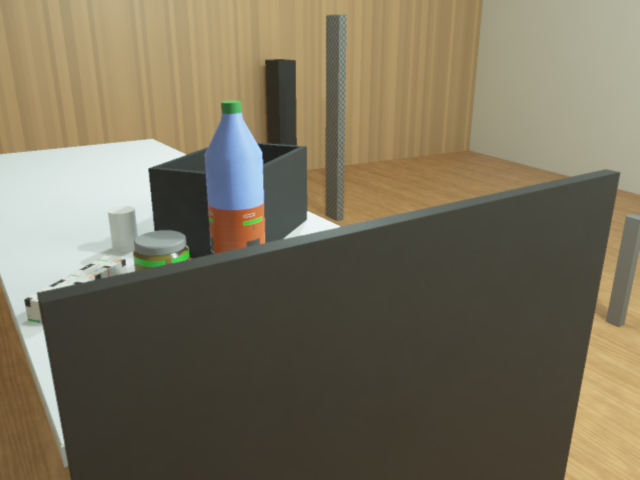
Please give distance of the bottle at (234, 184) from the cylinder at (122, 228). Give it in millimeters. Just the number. 364
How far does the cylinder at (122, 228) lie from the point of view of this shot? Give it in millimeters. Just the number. 1124
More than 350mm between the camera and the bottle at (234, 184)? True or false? true
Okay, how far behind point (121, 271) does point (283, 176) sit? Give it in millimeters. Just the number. 170
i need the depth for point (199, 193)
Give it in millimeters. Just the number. 1058
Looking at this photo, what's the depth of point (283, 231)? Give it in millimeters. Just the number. 1212
